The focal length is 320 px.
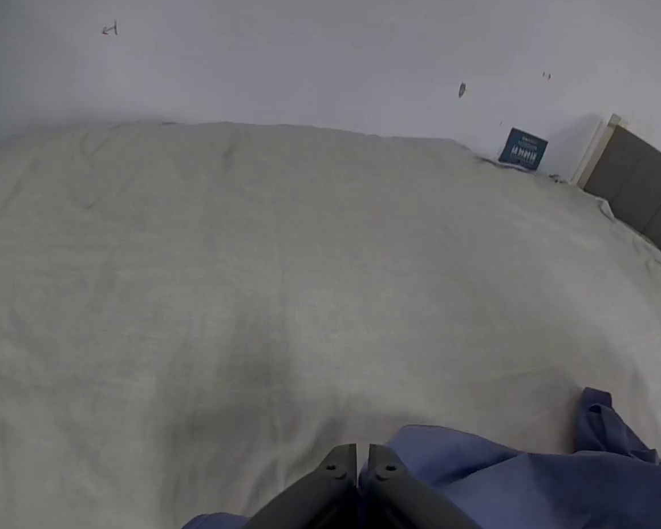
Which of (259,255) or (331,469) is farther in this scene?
(259,255)

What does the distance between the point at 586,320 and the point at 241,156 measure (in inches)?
25.34

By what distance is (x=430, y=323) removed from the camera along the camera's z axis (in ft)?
1.062

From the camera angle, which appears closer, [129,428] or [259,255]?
[129,428]

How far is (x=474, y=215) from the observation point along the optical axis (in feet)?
1.756

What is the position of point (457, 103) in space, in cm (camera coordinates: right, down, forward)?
(36.2, -49.6, 85.1)

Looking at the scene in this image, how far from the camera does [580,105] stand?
0.833m

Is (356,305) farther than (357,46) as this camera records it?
No

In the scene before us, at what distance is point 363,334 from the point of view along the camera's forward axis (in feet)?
0.981

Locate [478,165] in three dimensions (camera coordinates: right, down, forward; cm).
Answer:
(38.9, -27.9, 79.1)

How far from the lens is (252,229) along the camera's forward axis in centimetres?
39.9

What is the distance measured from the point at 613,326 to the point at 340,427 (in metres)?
0.474

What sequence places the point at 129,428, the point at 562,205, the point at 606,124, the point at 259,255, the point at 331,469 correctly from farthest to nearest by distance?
the point at 606,124 > the point at 562,205 > the point at 259,255 > the point at 129,428 > the point at 331,469

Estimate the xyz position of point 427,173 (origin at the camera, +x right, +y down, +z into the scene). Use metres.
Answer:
(0.201, -0.198, 0.652)

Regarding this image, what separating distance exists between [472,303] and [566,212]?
0.581 metres

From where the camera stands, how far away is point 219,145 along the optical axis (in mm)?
608

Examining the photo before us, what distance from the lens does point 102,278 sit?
11.73 inches

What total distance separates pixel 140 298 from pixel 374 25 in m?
0.823

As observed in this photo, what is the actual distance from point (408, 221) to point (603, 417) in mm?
366

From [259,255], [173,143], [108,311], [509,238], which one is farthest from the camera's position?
[173,143]

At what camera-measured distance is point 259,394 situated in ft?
0.776

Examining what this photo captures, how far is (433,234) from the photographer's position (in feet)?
1.505

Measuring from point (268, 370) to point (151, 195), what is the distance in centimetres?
33.8
